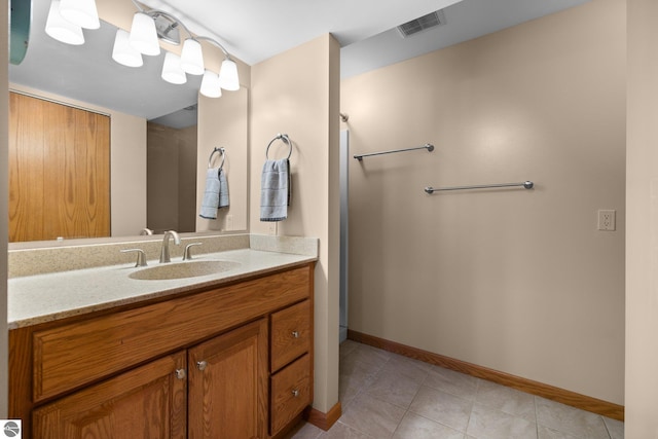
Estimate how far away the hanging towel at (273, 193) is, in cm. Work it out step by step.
Edges: (276, 159), (275, 221)
Actual span ≈ 35.4 cm
Apparent span = √((276 − 275)² + (221 − 159)²) = 62 px
Focal length ≈ 280 px
Depth = focal length × actual span / apparent span = 280 × 35.4 / 62 = 159.9 cm
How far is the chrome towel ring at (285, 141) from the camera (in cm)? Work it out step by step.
Edges: (265, 148), (292, 148)
Actual span ≈ 15.8 cm
Apparent span = 292 − 265 = 27 px
Depth = focal length × actual span / apparent span = 280 × 15.8 / 27 = 163.9 cm
